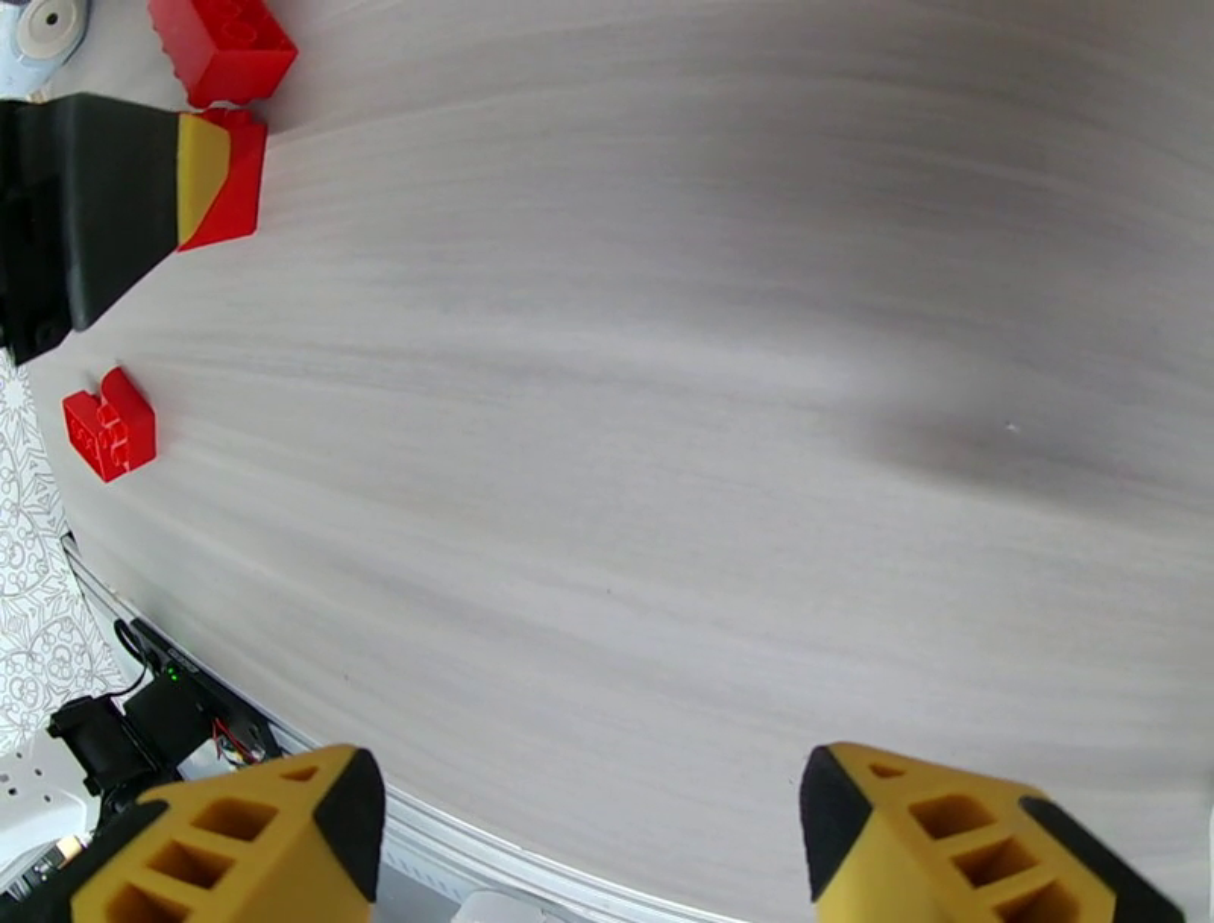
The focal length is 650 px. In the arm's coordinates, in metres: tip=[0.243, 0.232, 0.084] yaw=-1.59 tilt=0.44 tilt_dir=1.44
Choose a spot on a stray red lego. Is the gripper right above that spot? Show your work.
Stray red lego: at (229, 49)
Spot straight below the gripper: (743, 555)
Error right in the image: about -0.135 m
Error up in the image: about 0.137 m
Image right, in the arm's axes = (cos(yaw), sin(yaw)) = (cos(-1.59), sin(-1.59)) = (-0.019, -1.000)
Image up, in the arm's axes = (-sin(yaw), cos(yaw)) = (1.000, -0.019)
Move = error right * image right + error up * image up = -0.135 * (-0.019, -1.000) + 0.137 * (1.000, -0.019) = (0.140, 0.132) m
Goal = tip + move = (0.243, 0.232) + (0.140, 0.132) = (0.383, 0.364) m
Distance to move = sqrt(0.140^2 + 0.132^2) = 0.192 m
Lined up (within 0.02 m)? 0.192 >= 0.02, so no
